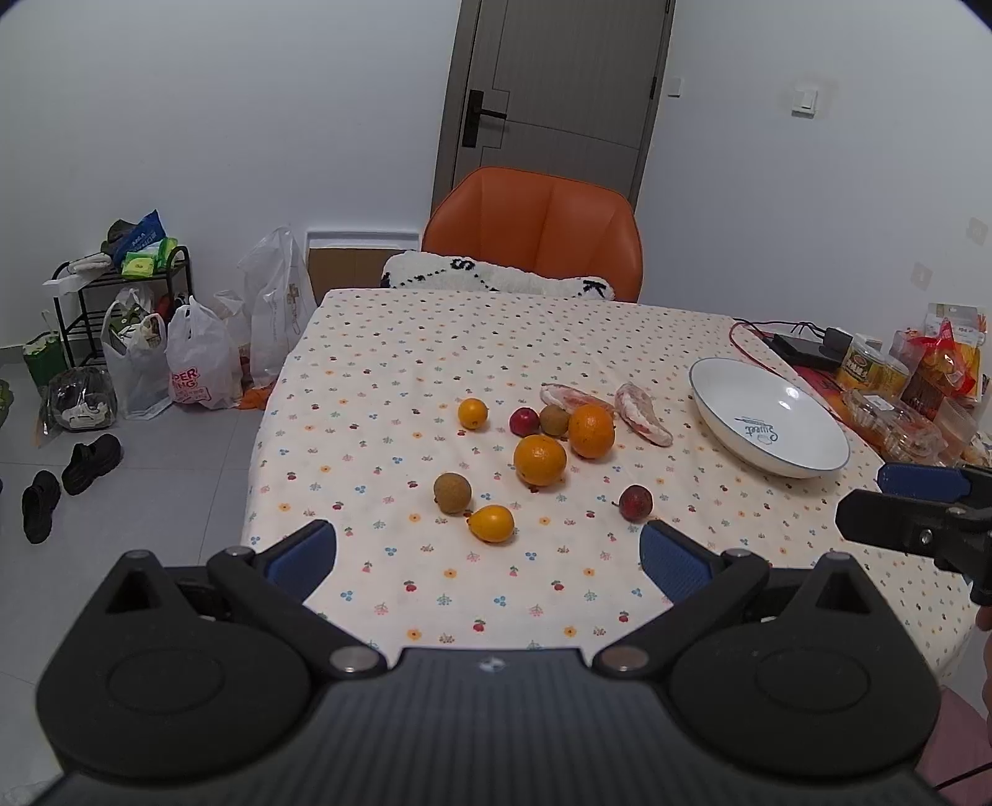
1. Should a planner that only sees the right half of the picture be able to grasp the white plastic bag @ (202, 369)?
no
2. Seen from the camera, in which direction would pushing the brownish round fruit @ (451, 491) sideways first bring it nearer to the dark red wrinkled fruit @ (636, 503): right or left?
right
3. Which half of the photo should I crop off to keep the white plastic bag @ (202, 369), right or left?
right
